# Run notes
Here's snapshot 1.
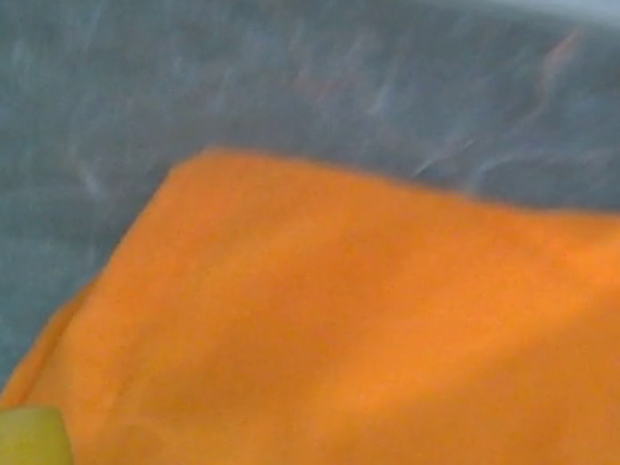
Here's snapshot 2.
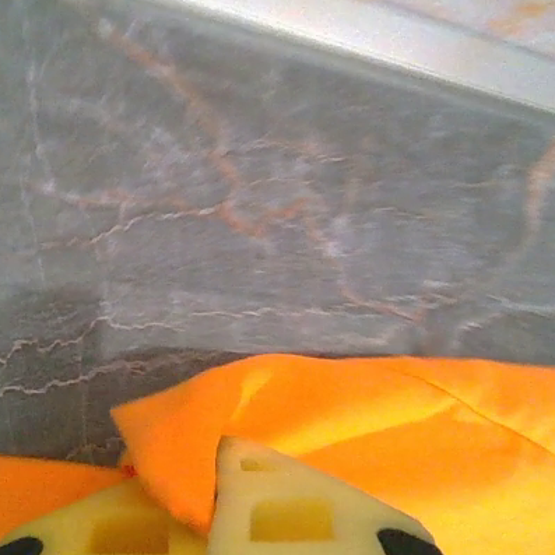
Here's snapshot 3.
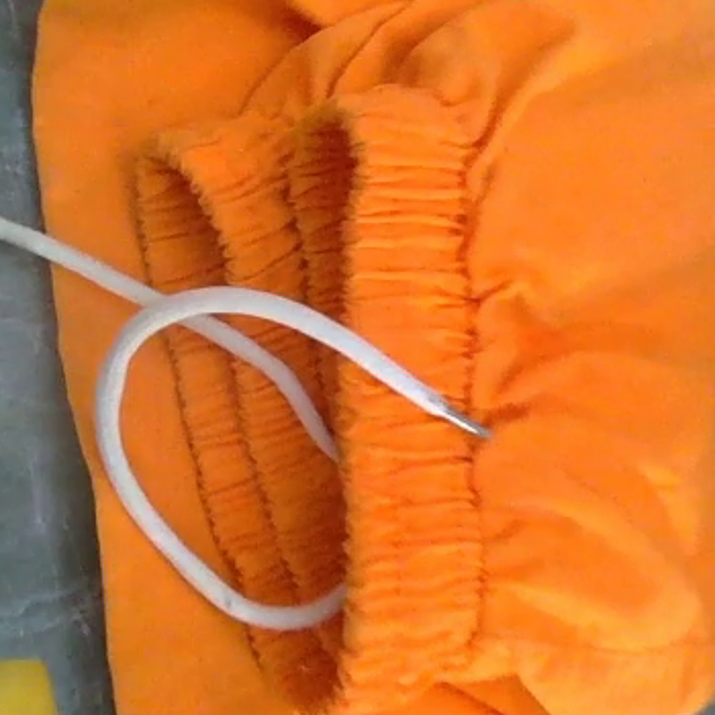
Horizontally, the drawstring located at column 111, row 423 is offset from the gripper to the left.
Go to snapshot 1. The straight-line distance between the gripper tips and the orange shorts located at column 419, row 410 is 154 mm.
